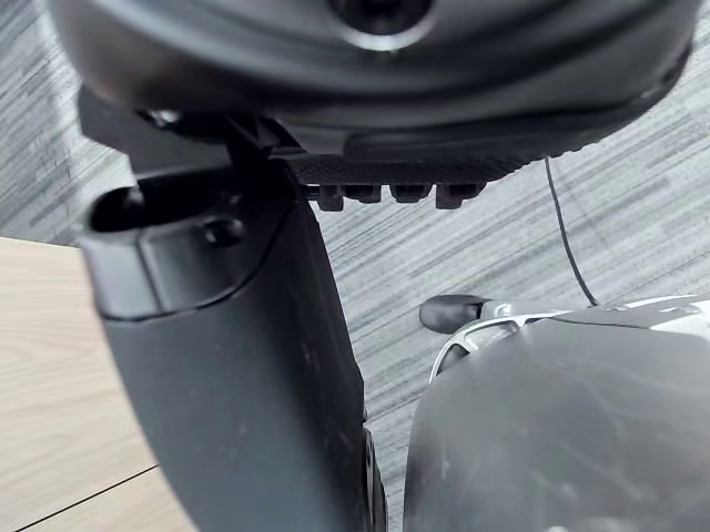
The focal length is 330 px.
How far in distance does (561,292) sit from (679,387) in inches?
19.45

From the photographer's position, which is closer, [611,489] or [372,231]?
[611,489]

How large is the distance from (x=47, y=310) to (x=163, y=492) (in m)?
0.374

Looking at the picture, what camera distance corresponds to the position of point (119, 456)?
0.558 metres

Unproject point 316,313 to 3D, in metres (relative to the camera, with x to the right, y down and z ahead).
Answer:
(-0.008, 0.007, 0.060)

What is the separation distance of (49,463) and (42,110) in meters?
1.190

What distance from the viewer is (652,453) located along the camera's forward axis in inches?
3.19

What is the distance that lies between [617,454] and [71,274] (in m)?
0.838

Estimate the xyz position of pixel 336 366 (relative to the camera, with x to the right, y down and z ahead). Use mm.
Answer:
(-5, 17, 64)

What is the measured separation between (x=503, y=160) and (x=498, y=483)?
0.271 feet

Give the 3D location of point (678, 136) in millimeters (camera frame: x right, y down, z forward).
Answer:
(485, -212, 504)

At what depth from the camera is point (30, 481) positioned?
0.439 m

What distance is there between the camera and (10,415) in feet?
1.499

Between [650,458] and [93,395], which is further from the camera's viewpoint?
[93,395]

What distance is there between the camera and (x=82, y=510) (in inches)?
18.63

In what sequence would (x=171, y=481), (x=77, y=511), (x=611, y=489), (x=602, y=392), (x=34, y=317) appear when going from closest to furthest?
(x=171, y=481)
(x=611, y=489)
(x=602, y=392)
(x=77, y=511)
(x=34, y=317)

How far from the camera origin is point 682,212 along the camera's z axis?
495 mm

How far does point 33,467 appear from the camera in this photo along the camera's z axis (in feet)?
1.480

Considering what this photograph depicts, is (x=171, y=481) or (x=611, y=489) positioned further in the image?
(x=611, y=489)

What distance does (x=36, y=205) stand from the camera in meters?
1.043

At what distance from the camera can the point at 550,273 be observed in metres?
0.543

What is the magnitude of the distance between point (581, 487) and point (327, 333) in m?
0.073

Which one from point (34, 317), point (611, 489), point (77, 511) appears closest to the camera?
point (611, 489)
